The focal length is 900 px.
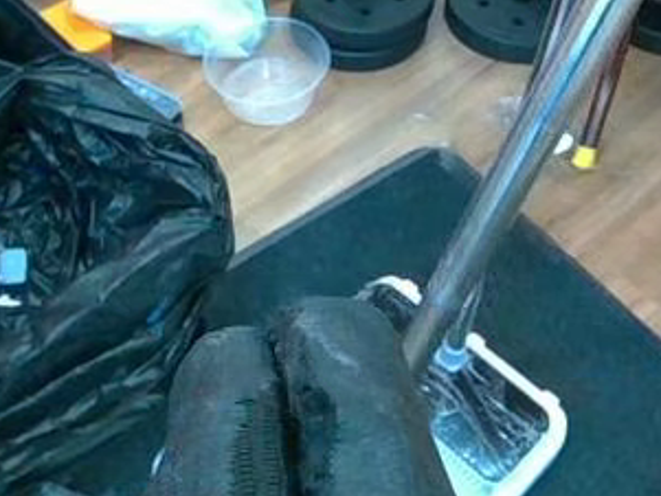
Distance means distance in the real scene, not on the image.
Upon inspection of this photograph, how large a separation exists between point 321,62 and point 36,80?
1.372 feet

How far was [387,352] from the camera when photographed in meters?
0.090

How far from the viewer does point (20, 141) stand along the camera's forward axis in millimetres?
891

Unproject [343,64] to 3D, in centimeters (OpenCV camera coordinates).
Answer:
(1.5, -24.0, 115.4)

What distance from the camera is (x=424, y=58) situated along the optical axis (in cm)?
117.7

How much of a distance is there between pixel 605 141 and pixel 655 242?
150mm

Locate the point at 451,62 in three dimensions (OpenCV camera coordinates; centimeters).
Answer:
(15.5, -24.4, 117.5)

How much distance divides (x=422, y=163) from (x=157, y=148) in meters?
0.378

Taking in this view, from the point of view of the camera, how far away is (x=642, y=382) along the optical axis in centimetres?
93.9

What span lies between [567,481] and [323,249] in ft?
1.118

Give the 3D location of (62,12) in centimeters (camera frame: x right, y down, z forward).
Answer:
(-35.8, -31.6, 113.6)

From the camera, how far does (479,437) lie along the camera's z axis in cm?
82.4

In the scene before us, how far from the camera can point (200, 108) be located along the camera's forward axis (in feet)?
3.687

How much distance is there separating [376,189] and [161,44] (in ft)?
1.160

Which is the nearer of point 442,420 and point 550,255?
point 442,420

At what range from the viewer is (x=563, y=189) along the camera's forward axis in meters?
1.083

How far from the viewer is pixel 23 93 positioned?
32.67 inches

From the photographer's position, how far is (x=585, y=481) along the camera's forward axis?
0.880 meters

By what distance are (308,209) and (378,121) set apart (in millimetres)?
162
